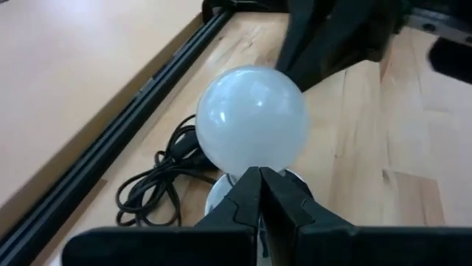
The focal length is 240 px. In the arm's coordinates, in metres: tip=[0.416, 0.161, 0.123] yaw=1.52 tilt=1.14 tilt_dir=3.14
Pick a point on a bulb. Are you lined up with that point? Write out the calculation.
Bulb: pixel (251, 117)
Going straight down, the gripper lands at: (267, 262)
Error right in the image ≈ -0.002 m
Error up in the image ≈ 0.022 m
Image right, in the arm's axes = (cos(yaw), sin(yaw)) = (cos(1.52), sin(1.52)) = (0.051, 0.999)
Image up, in the arm's axes = (-sin(yaw), cos(yaw)) = (-0.999, 0.051)
Move = error right × image right + error up × image up = -0.002 × (0.051, 0.999) + 0.022 × (-0.999, 0.051) = (-0.022, -0.001) m
New position = tip + move = (0.416, 0.161) + (-0.022, -0.001) = (0.394, 0.160) m
Distance to move = √((-0.022)² + (-0.001)²) = 0.022 m
Lined up (within 0.02 m)? 0.022 ≥ 0.02, so no
